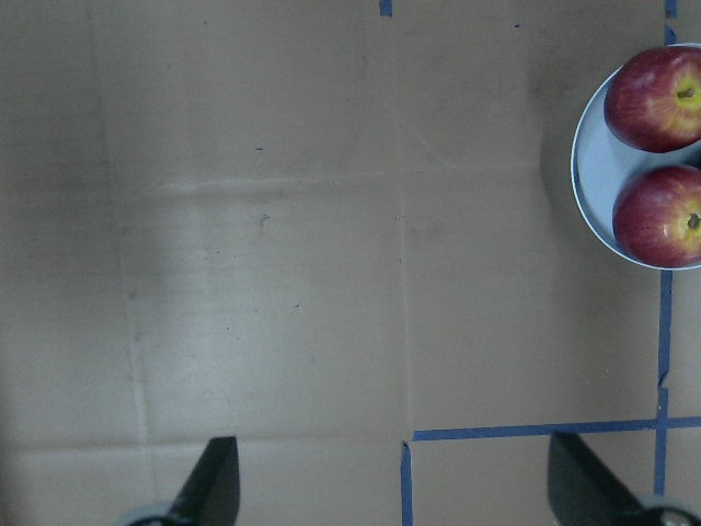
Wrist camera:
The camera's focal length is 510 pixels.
Vertical gripper aim correction toward the apple at x=653, y=95 (wrist cam):
up
the apple at x=653, y=95 L-R distance from jaws:
201mm right
